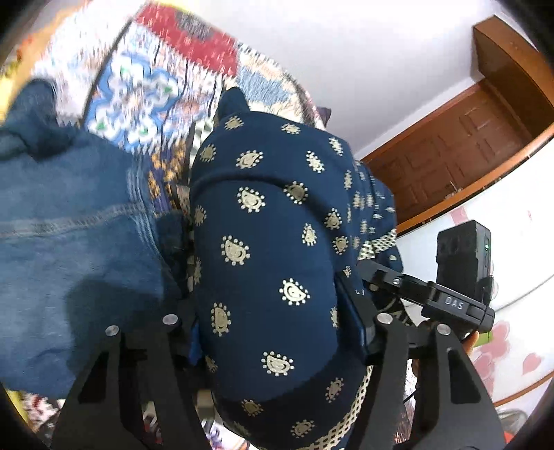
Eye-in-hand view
> Need to know the nearer one: point (379, 281) or the navy garment located at (270, 249).
The navy garment located at (270, 249)
> Quick one: depth of point (124, 301)? Measure in millimeters.
114 mm
> Depth estimate for point (230, 361), please. Measure in millimeters.
68 mm
> depth from camera for point (147, 313)
Measure in millimeters.
120 mm
> Is distance camera to point (244, 299) smaller than 31 mm?
No
